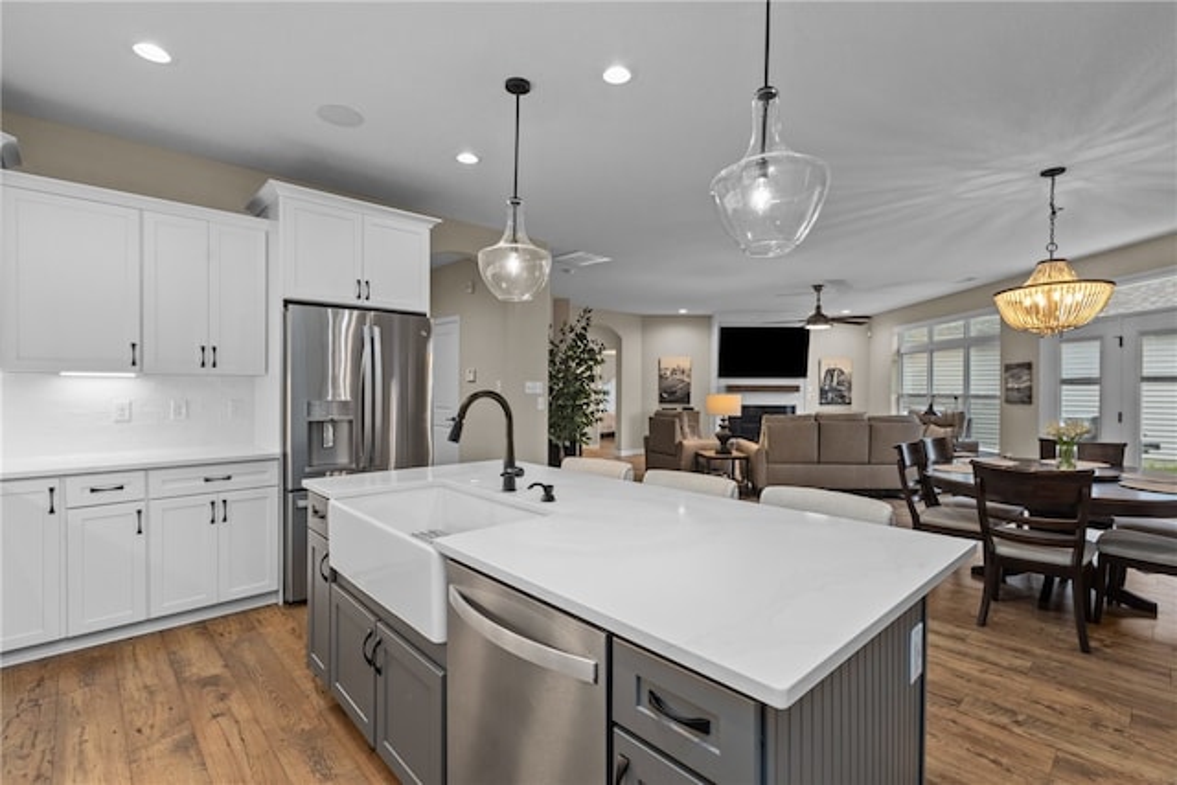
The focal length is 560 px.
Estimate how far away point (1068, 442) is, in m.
3.408
